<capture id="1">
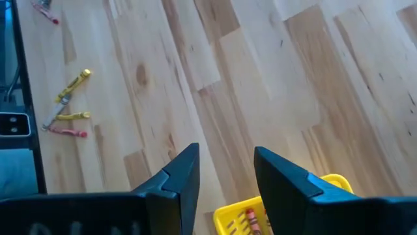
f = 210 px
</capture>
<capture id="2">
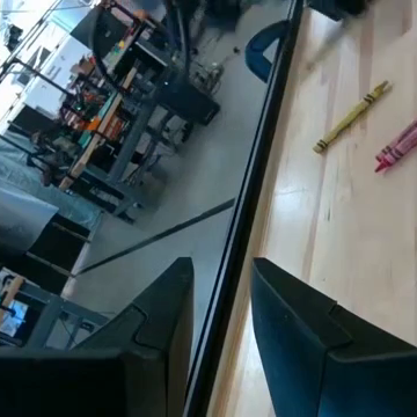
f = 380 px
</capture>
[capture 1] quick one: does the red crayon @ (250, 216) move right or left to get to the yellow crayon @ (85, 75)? left
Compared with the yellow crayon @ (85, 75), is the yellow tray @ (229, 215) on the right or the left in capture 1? right
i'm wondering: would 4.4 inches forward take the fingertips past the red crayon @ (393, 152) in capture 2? no
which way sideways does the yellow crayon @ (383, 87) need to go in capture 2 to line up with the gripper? left
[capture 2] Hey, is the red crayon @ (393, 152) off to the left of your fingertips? no
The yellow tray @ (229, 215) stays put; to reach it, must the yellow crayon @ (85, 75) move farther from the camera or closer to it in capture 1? closer
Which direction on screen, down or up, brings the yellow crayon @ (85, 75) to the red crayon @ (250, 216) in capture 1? down
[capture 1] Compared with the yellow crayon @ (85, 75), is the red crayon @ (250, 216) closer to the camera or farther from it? closer
